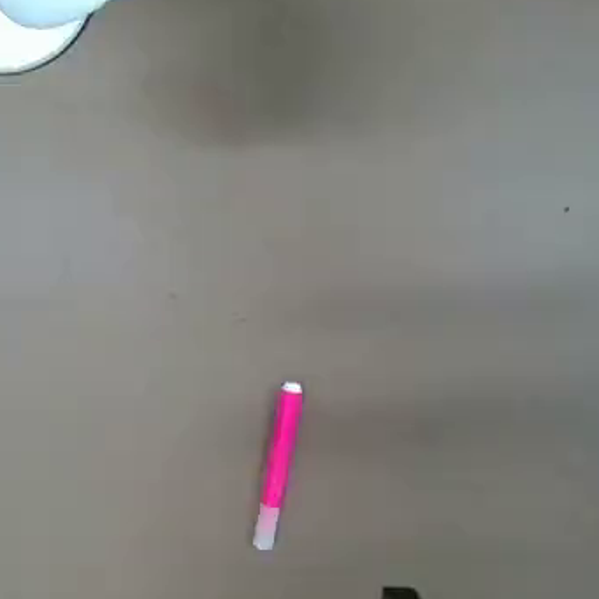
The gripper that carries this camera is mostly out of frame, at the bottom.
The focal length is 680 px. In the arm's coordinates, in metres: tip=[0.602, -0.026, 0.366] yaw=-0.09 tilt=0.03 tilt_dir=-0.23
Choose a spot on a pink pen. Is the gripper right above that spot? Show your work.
Pink pen: at (274, 466)
Where the gripper would land: (204, 380)
Error right in the image ≈ 0.053 m
Error up in the image ≈ -0.065 m
Image right, in the arm's axes = (cos(yaw), sin(yaw)) = (cos(-0.09), sin(-0.09)) = (0.996, -0.090)
Image up, in the arm's axes = (-sin(yaw), cos(yaw)) = (0.090, 0.996)
Move = error right × image right + error up × image up = 0.053 × (0.996, -0.090) + (-0.065) × (0.090, 0.996) = (0.047, -0.070) m
New position = tip + move = (0.602, -0.026) + (0.047, -0.070) = (0.649, -0.096) m
Length of the move = √(0.047² + (-0.070)²) = 0.084 m
Lined up (within 0.02 m)? 0.084 ≥ 0.02, so no
